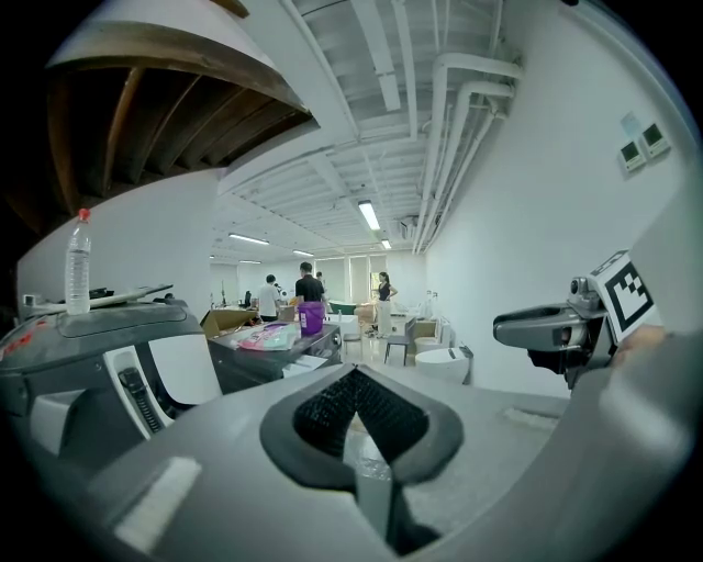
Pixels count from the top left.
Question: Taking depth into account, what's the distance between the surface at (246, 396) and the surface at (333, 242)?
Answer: 208.1 inches

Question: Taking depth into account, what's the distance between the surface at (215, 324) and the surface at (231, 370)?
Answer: 22.5 inches

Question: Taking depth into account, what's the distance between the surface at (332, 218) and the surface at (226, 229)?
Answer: 104.2 inches

